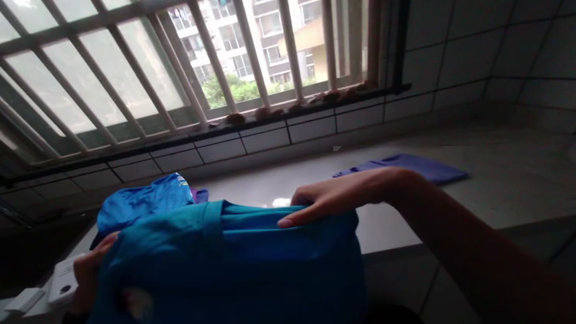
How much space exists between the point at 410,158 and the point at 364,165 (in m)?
0.109

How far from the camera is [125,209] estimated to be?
467 mm

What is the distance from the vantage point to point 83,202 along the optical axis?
761 millimetres

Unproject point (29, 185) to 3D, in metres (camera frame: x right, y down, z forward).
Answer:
(-0.850, 0.089, 0.677)

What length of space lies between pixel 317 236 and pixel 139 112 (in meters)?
0.769

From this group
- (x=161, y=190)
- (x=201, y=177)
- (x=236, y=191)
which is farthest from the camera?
(x=201, y=177)

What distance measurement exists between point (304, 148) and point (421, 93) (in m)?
0.375

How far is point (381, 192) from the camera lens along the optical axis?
9.32 inches

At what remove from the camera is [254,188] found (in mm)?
693

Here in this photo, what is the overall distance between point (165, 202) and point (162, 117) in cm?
37.9

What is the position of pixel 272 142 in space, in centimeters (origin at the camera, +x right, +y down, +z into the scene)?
(-5.2, -8.3, 82.5)

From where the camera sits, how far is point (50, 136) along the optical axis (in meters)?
0.666

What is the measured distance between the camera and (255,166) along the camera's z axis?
0.827 metres

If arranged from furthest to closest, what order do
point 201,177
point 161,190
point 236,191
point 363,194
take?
point 201,177 → point 236,191 → point 161,190 → point 363,194

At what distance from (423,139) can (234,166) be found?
0.585m

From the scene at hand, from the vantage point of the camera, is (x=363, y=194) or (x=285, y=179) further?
(x=285, y=179)

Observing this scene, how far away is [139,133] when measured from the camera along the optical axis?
0.727 m

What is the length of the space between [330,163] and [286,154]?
0.485 feet

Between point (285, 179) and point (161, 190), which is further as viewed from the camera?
point (285, 179)

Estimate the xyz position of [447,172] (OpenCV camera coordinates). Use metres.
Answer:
(0.338, 0.036, 0.593)

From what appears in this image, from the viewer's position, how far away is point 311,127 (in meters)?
0.829

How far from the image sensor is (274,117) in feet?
2.576

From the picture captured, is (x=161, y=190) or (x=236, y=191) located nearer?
(x=161, y=190)
